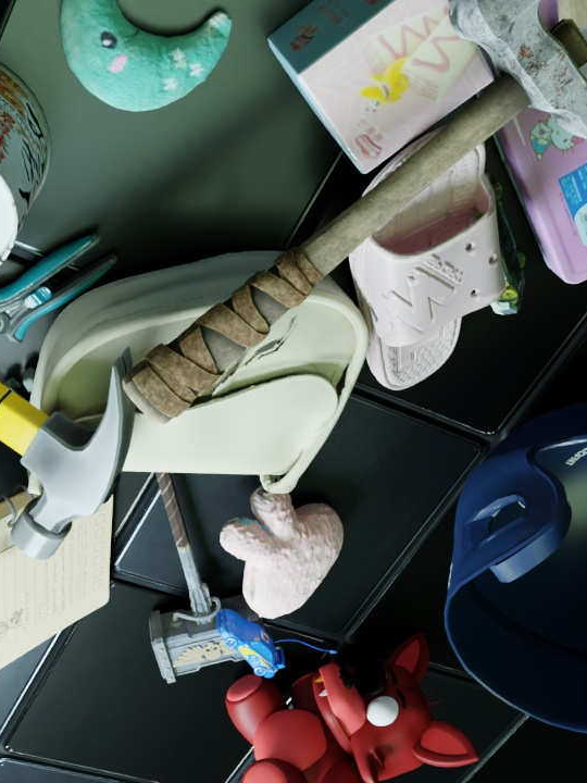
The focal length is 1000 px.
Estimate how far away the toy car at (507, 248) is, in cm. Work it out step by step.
Endpoints: (499, 184), (499, 315)
True span ~ 9.4 cm
Span in pixels = 315 - 184 = 131 px
Depth = focal length * true span / span in pixels = 1000 * 9.4 / 131 = 71.8 cm
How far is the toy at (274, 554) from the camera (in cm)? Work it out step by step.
Endpoints: (331, 507), (246, 604)
True span ~ 10.7 cm
Span in pixels = sqrt((331 - 246)**2 + (604 - 507)**2) = 129 px
Depth = focal length * true span / span in pixels = 1000 * 10.7 / 129 = 82.9 cm
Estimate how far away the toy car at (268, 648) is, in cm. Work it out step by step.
Endpoints: (220, 609), (333, 654)
True span ~ 10.3 cm
Span in pixels = sqrt((333 - 220)**2 + (654 - 609)**2) = 122 px
Depth = focal length * true span / span in pixels = 1000 * 10.3 / 122 = 84.4 cm
